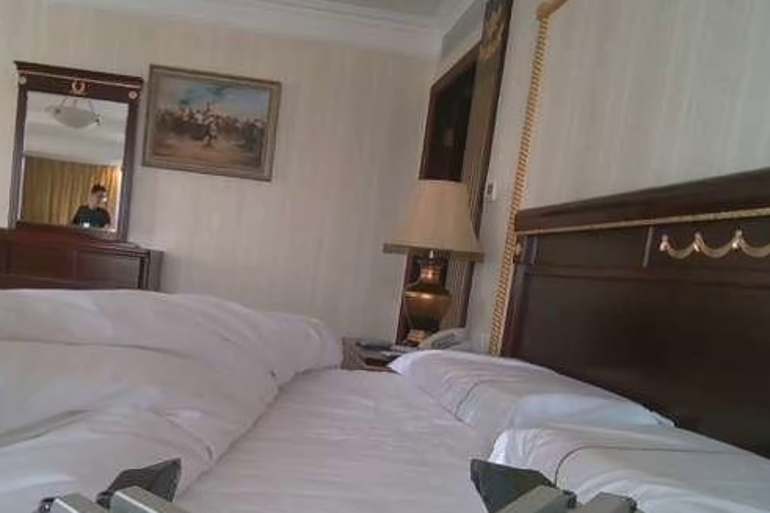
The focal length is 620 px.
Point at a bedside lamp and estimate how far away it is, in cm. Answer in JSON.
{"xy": [435, 232], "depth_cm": 252.5}
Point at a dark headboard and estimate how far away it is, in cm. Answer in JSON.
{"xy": [697, 334], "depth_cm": 130.1}
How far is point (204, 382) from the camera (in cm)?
88.8
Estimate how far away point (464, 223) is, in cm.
255.5
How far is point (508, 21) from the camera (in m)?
2.666
